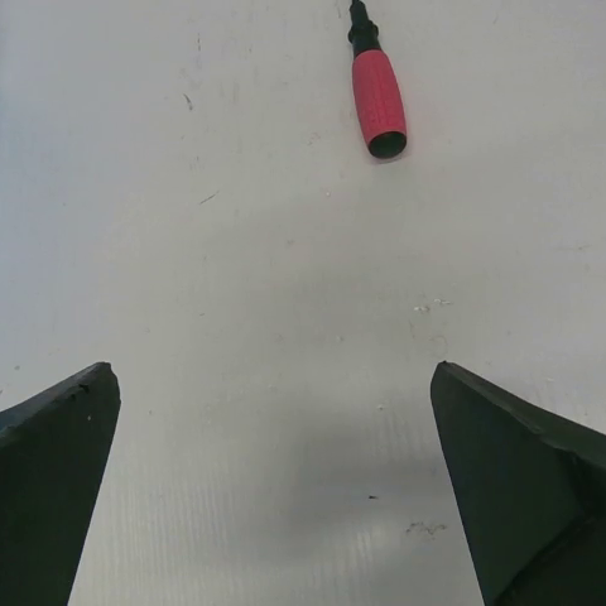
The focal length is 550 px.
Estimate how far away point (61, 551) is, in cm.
11.1
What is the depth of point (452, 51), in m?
0.28
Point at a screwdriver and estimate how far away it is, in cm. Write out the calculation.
Position in the image: (376, 99)
Endpoints: (352, 84), (394, 74)
Apparent span = √((394 - 352)² + (84 - 74)²) = 43 px
Physical span ≈ 2.1 cm
Depth = focal length × physical span / apparent span = 550 × 2.1 / 43 = 26.9 cm
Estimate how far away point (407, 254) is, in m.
0.26
